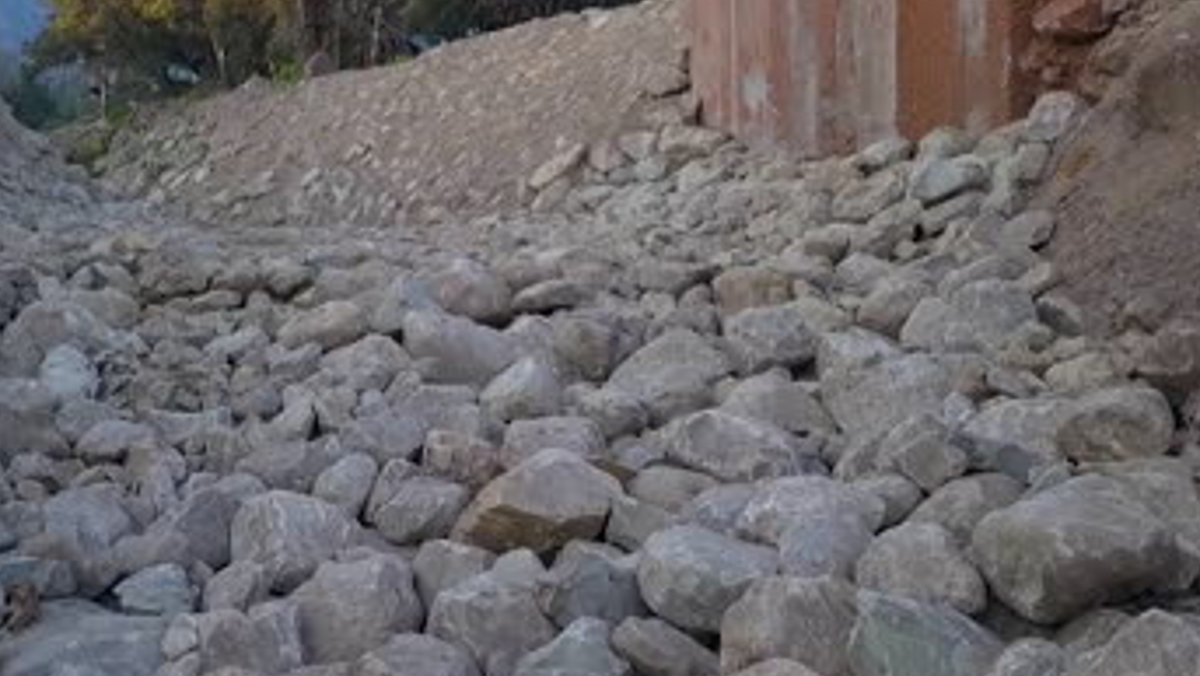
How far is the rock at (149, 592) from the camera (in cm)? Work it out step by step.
Edge pixels: (113, 589), (195, 589)
True size ≈ 12.4 cm
Size in the image = 195 - 113 = 82 px
Focal length ≈ 1550 px
Depth = focal length × true size / size in the image = 1550 × 12.4 / 82 = 234.4 cm
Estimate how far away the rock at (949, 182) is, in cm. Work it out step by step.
Edge pixels: (908, 190), (987, 167)
True size ≈ 19.2 cm
Size in the image = √((987 - 908)² + (190 - 167)²) = 82 px
Depth = focal length × true size / size in the image = 1550 × 19.2 / 82 = 362.9 cm
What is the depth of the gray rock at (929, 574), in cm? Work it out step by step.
Edge pixels: (856, 564), (987, 598)
True size ≈ 18.2 cm
Size in the image = √((987 - 856)² + (598 - 564)²) = 135 px
Depth = focal length × true size / size in the image = 1550 × 18.2 / 135 = 209.0 cm
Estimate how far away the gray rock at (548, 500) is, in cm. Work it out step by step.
Edge pixels: (450, 532), (621, 484)
True size ≈ 27.4 cm
Size in the image = √((621 - 450)² + (532 - 484)²) = 178 px
Depth = focal length × true size / size in the image = 1550 × 27.4 / 178 = 238.6 cm
